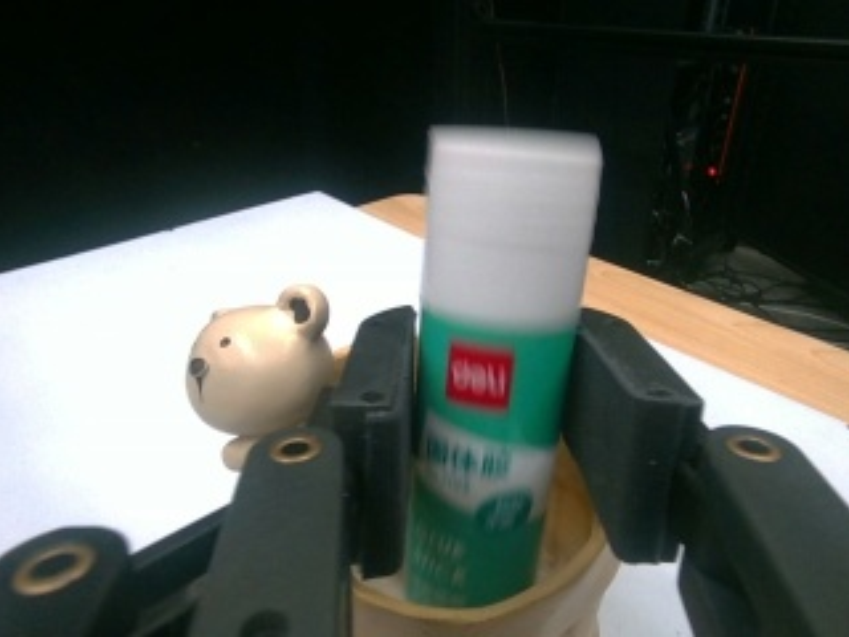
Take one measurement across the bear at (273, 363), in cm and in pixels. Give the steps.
Physical span ≈ 2.6 cm
Opposite edges: (193, 409), (322, 336)
Span in pixels = √((322 − 193)² + (409 − 336)²) = 148 px
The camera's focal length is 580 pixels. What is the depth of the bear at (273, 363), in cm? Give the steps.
Depth = focal length × physical span ÷ span in pixels = 580 × 2.6 ÷ 148 = 10.2 cm
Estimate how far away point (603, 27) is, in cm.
102.0
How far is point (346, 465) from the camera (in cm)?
6.6
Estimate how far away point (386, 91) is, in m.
1.250
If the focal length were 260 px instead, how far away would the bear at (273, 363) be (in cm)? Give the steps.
Depth = focal length × physical span ÷ span in pixels = 260 × 2.6 ÷ 148 = 4.6 cm
